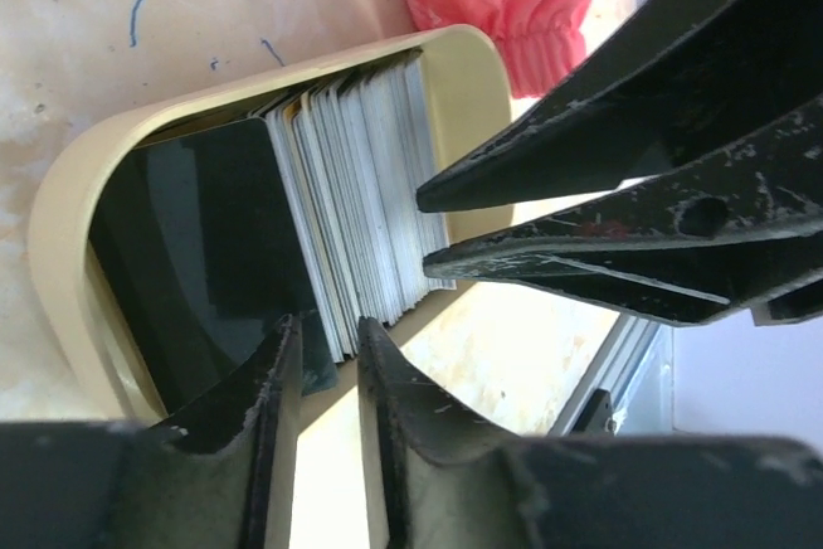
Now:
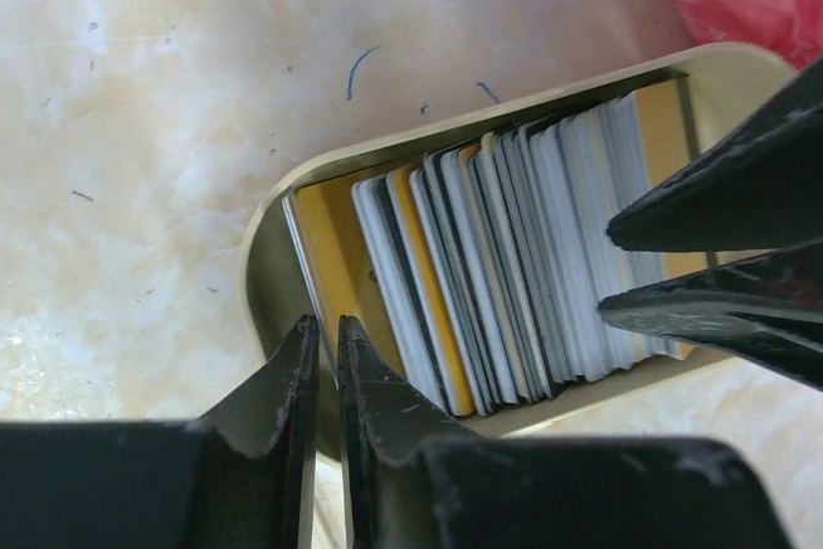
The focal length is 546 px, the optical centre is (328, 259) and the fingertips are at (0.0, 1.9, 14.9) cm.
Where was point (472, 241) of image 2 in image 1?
[298, 202]
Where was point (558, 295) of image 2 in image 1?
[367, 251]
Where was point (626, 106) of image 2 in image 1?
[412, 73]
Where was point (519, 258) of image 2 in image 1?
[337, 219]
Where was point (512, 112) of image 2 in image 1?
[329, 73]
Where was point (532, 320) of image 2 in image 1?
[351, 278]
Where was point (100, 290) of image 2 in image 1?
out of view
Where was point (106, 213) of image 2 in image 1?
out of view
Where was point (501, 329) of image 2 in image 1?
[327, 290]
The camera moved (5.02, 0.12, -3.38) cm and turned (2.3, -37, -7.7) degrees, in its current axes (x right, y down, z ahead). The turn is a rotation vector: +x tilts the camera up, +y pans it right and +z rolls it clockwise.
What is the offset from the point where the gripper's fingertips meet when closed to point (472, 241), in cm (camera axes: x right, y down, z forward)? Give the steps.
Match in image 1: (298, 202)
Lens distortion: small
Without the rotation = (298, 202) rotated by (-2.3, 37, 7.7) degrees = (701, 239)
Parallax in x = 701 - 472 = 229 px
Pixels from centre = 701 - 328 = 373 px
Depth = (focal length * move right - pixels from centre * move ahead) / parallax = (546 * 5.02 - 373 * (-3.38)) / 229 = (2740.92 - (-1260.74)) / 229 = 4001.66 / 229 = 17.5 cm
Right of the camera = (x - centre x) * depth / focal length = (472 - 328) * 17.5 / 546 = 4.6 cm
Down from the camera = (y - centre y) * depth / focal length = (241 - 259) * 17.5 / 546 = -0.6 cm
From the fingertips = (right, down, depth) - fingertips = (4.6, -0.6, 17.5) - (0.0, 1.9, 14.9) = (4.6, -2.5, 2.6) cm
If I closed now, would that point be between the fingertips? no
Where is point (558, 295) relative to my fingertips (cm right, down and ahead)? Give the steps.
Match in image 1: (367, 251)
Lens distortion: small
Without the rotation = (367, 251) rotated by (-2.3, 37, 7.7) degrees = (802, 312)
Parallax in x = 802 - 558 = 244 px
Pixels from centre = 802 - 328 = 474 px
Depth = (focal length * move right - pixels from centre * move ahead) / parallax = (546 * 5.02 - 474 * (-3.38)) / 244 = (2740.92 - (-1602.12)) / 244 = 4343.04 / 244 = 17.8 cm
Right of the camera = (x - centre x) * depth / focal length = (558 - 328) * 17.8 / 546 = 7.5 cm
Down from the camera = (y - centre y) * depth / focal length = (295 - 259) * 17.8 / 546 = 1.2 cm
From the fingertips = (right, down, depth) - fingertips = (7.5, 1.2, 17.8) - (0.0, 1.9, 14.9) = (7.5, -0.7, 2.9) cm
If I closed now, would that point be between the fingertips? no
